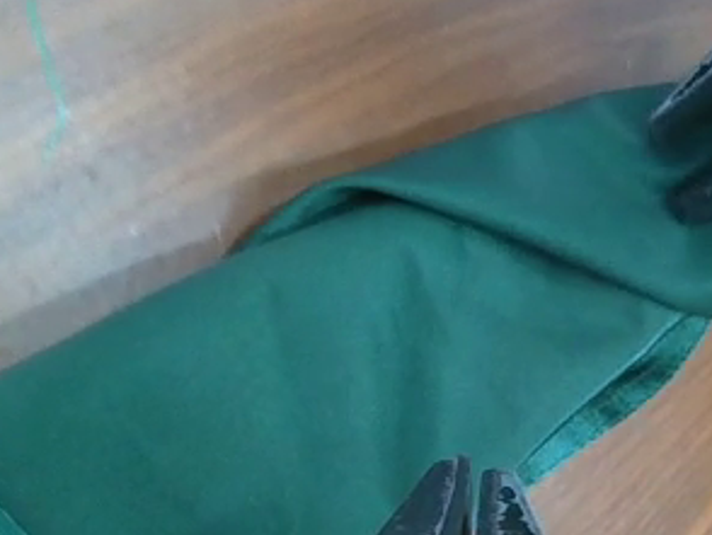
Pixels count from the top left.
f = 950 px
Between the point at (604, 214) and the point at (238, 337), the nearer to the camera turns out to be the point at (238, 337).
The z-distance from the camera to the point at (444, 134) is 10.3 inches.
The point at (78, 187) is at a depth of 8.4 inches.
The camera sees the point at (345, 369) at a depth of 8.4 inches.
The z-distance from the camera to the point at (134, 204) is 8.6 inches.
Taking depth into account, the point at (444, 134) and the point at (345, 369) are 3.2 inches apart.
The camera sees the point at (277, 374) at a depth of 8.1 inches.
